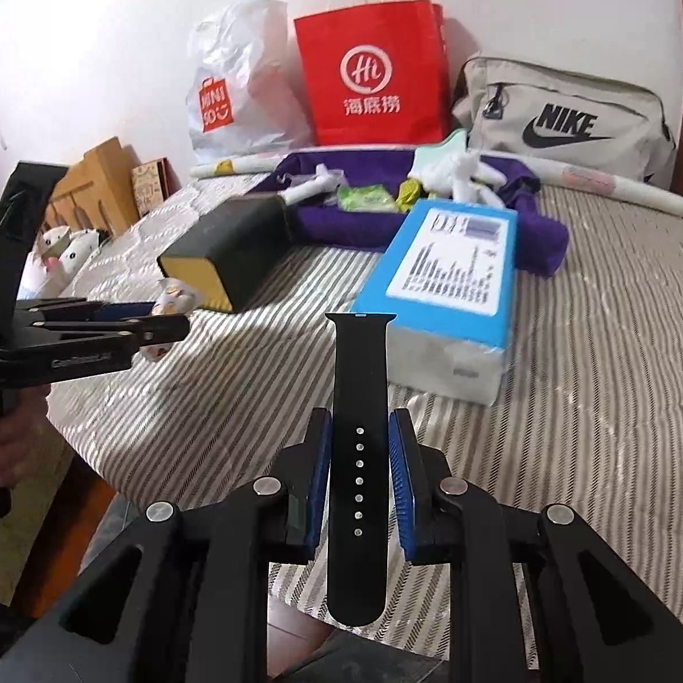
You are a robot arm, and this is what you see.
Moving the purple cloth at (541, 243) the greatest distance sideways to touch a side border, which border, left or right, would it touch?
left
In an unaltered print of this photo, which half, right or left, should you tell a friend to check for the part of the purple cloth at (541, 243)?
right
